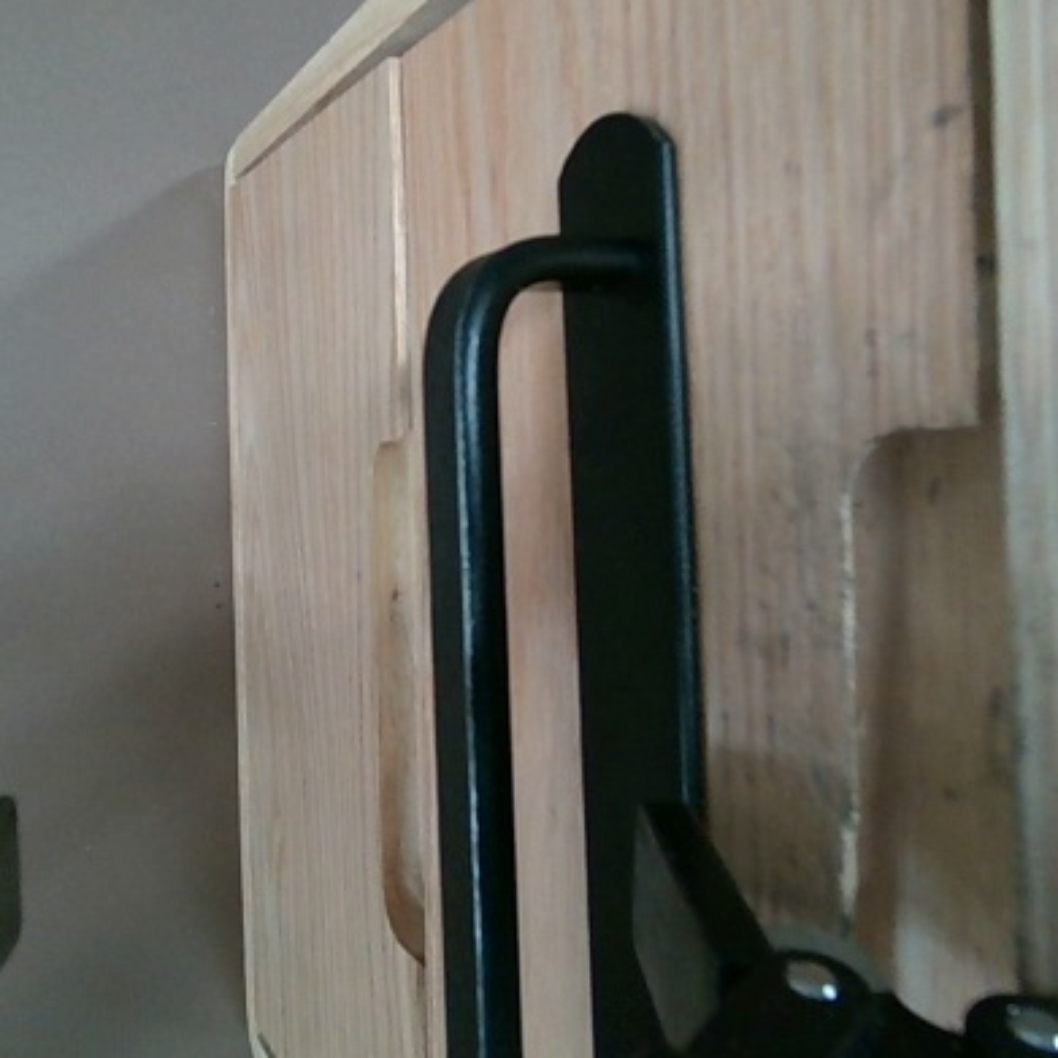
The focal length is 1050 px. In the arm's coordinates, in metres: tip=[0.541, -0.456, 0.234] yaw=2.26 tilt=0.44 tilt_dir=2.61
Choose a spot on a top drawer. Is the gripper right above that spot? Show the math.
Top drawer: pixel (796, 223)
Going straight down, the gripper lands at: (100, 568)
Error right in the picture ≈ 0.042 m
Error up in the picture ≈ 0.077 m
Picture right, in the arm's axes = (cos(yaw), sin(yaw)) = (cos(2.26), sin(2.26)) = (-0.636, 0.772)
Picture up, in the arm's axes = (-sin(yaw), cos(yaw)) = (-0.772, -0.636)
Move = error right × picture right + error up × picture up = 0.042 × (-0.636, 0.772) + 0.077 × (-0.772, -0.636) = (-0.086, -0.017) m
New position = tip + move = (0.541, -0.456) + (-0.086, -0.017) = (0.455, -0.473) m
Length of the move = √((-0.086)² + (-0.017)²) = 0.088 m
Lined up (within 0.02 m)? 0.088 ≥ 0.02, so no
